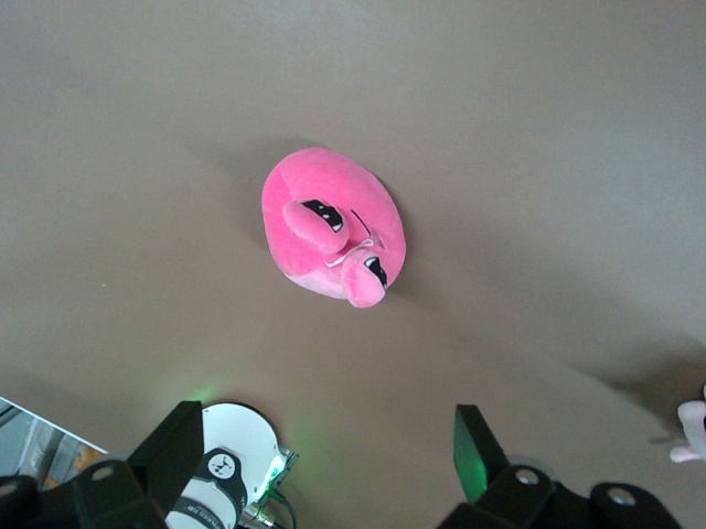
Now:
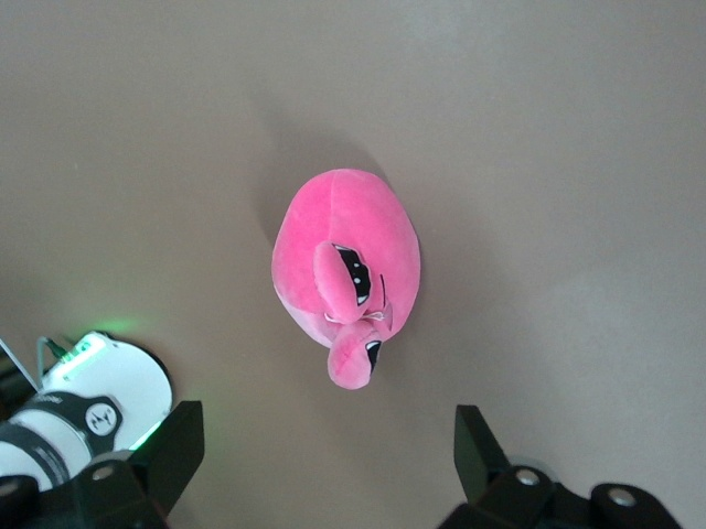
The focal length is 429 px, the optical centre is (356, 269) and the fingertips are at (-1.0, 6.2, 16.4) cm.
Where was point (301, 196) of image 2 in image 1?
[265, 193]
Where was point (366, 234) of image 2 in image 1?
[321, 185]
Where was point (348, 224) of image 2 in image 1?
[303, 186]
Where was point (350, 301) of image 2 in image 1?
[325, 230]
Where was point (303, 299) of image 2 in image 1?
[304, 262]
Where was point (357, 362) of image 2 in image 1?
[364, 278]
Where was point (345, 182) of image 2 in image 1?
[290, 162]
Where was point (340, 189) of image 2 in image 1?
[287, 168]
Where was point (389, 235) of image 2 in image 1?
[342, 178]
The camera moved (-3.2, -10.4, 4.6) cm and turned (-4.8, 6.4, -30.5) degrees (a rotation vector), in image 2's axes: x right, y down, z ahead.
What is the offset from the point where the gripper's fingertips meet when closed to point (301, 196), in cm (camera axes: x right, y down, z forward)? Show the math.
Same point in image 1: (265, 193)
Lens distortion: small
Without the rotation = (265, 193) rotated by (4.8, -6.4, 30.5) degrees = (277, 104)
Disparity in y = 104 - 196 = -92 px
Pixels from centre = 104 - 269 = -165 px
Depth = (focal length · move down - pixels from centre · move ahead) / disparity = (429 · (-10.4) - (-165) · 4.6) / (-92) = (-4461.6 - (-759)) / (-92) = -3702.6 / (-92) = 40.2 cm
Right of the camera = (x - centre x) · depth / focal length = (301 - 356) · 40.2 / 429 = -5.2 cm
Down from the camera = (y - centre y) · depth / focal length = (196 - 269) · 40.2 / 429 = -6.8 cm
Offset = (right, down, depth) - fingertips = (-5.2, -6.8, 40.2) - (-1.0, 6.2, 16.4) = (-4.2, -13.0, 23.8) cm
Is that point where the fingertips would close? no
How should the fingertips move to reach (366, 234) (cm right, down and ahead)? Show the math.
Same point in image 1: (321, 185)
Lens distortion: small
Without the rotation = (321, 185) rotated by (4.8, -6.4, 30.5) degrees = (332, 129)
Disparity in y = 129 - 234 = -105 px
Pixels from centre = 129 - 269 = -140 px
Depth = (focal length · move down - pixels from centre · move ahead) / disparity = (429 · (-10.4) - (-140) · 4.6) / (-105) = (-4461.6 - (-644)) / (-105) = -3817.6 / (-105) = 36.4 cm
Right of the camera = (x - centre x) · depth / focal length = (366 - 356) · 36.4 / 429 = 0.8 cm
Down from the camera = (y - centre y) · depth / focal length = (234 - 269) · 36.4 / 429 = -3.0 cm
Offset = (right, down, depth) - fingertips = (0.8, -3.0, 36.4) - (-1.0, 6.2, 16.4) = (1.8, -9.2, 20.0) cm
Is that point where the fingertips would close? no
